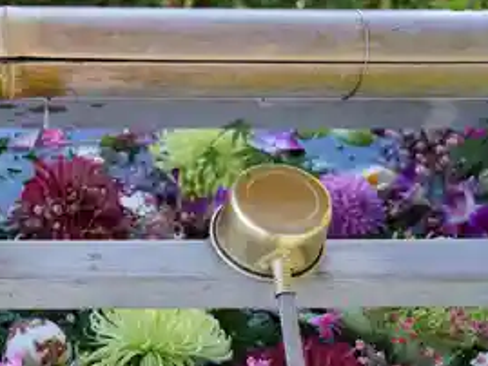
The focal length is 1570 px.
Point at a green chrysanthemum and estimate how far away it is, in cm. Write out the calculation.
Position in the image: (153, 346)
Edges: (86, 357), (229, 341)
Span in the image = sqrt((229 - 86)**2 + (357 - 341)**2) = 144 px
Physical span ~ 12.0 cm
Depth = focal length * physical span / span in the image = 1570 * 12.0 / 144 = 130.8 cm
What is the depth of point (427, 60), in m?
1.114
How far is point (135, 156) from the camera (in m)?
1.597
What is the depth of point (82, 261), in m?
1.112
